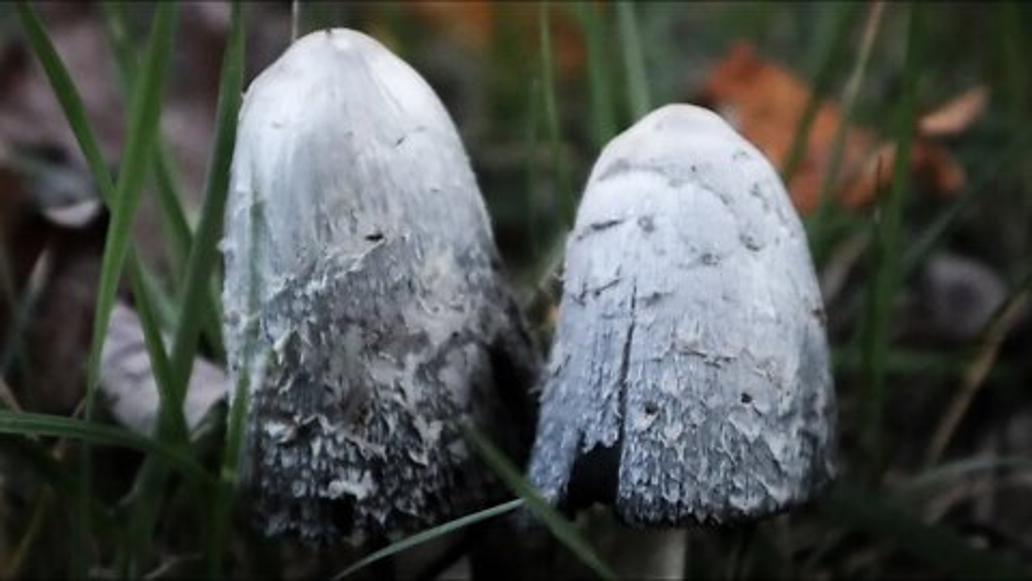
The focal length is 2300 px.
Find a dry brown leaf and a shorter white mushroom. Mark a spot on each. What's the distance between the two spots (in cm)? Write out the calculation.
Dry brown leaf: at (863, 149), depth ≈ 51.3 cm
Shorter white mushroom: at (684, 338), depth ≈ 32.5 cm
Gap in the image plane ≈ 6.6 cm
Depth gap = 51.3 − 32.5 = 18.8 cm
Distance = √(gap in the image plane² + depth gap²) = √(6.6² + 18.8²) = 19.9 cm
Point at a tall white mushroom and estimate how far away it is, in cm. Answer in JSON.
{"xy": [366, 298], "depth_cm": 33.4}
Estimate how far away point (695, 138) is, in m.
0.332
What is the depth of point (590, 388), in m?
0.330
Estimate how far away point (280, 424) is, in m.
0.337
